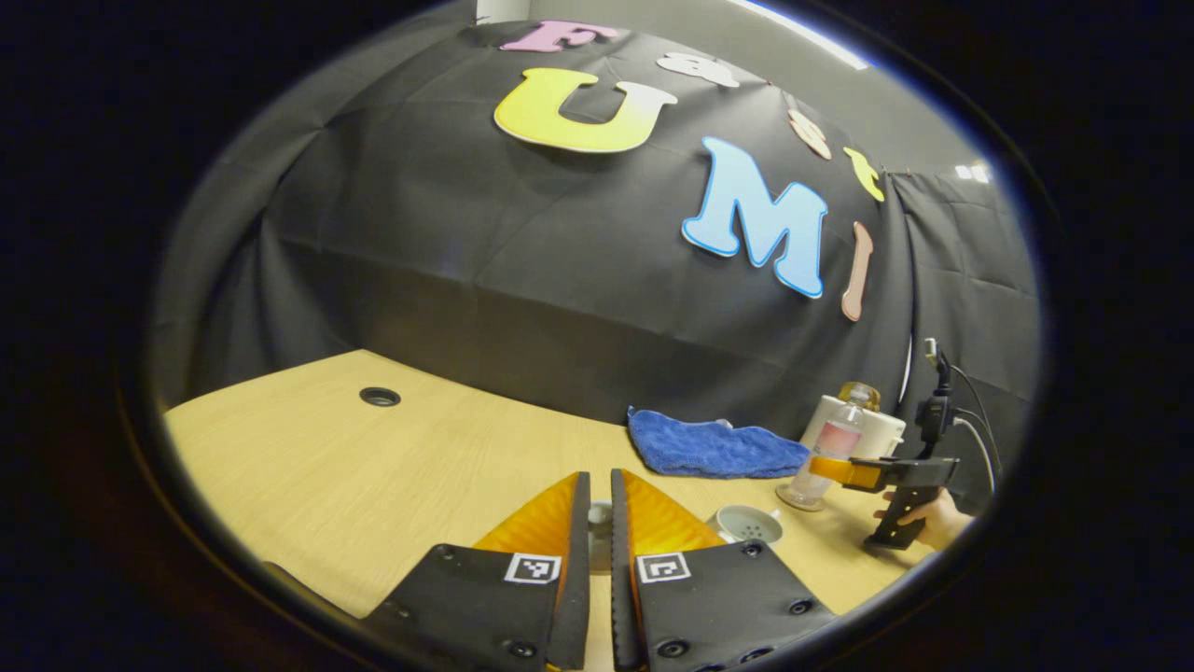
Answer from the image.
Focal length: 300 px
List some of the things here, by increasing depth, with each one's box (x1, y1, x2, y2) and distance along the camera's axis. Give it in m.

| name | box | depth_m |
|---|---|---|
| blue towel | [628, 406, 810, 479] | 0.395 |
| blue letter M | [682, 137, 827, 299] | 0.491 |

